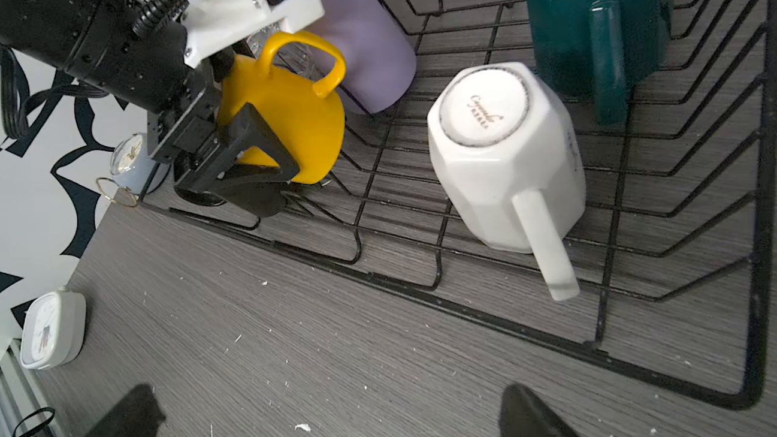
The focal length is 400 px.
Locate a cream mug with one point. (504, 165)
how far to strafe and how far to raise or lower to aim at the lilac tumbler at pixel (354, 27)
[inches] Go 0.9 inches right and 1.5 inches up.
